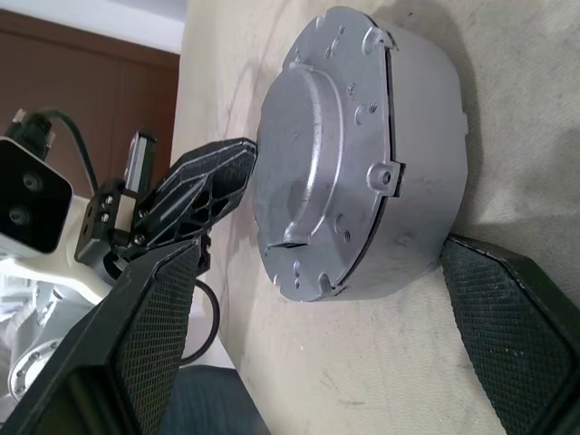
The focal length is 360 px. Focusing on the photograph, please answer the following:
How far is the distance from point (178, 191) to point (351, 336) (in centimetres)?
9.1

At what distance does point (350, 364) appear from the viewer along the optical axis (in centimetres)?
13.7

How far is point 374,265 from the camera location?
0.290ft

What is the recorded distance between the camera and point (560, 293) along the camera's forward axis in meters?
0.066

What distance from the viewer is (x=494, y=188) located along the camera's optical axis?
3.50 inches

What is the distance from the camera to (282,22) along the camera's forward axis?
216mm

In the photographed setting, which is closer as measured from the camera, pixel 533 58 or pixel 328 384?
pixel 533 58

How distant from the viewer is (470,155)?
0.094 meters

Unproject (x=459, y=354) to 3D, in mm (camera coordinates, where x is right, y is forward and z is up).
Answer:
(46, 94, -36)

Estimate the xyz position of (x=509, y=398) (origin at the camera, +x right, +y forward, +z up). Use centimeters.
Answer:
(4.3, 6.8, -3.5)

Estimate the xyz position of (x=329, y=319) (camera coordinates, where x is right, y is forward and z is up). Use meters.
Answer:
(0.019, 0.151, -0.043)

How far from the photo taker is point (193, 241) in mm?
94

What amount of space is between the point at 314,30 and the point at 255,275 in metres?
0.153

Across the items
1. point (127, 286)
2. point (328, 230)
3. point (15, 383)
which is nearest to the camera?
point (127, 286)

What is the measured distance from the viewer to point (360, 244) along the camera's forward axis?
3.30 inches

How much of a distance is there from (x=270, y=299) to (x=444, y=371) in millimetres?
122

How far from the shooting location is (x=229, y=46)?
317mm

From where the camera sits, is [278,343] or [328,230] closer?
[328,230]

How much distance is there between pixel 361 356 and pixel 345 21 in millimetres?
111

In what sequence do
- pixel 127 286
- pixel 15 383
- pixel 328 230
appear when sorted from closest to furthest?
pixel 127 286
pixel 328 230
pixel 15 383

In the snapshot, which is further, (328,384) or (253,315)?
(253,315)

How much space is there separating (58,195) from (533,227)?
184 mm

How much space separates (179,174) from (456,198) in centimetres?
11.0
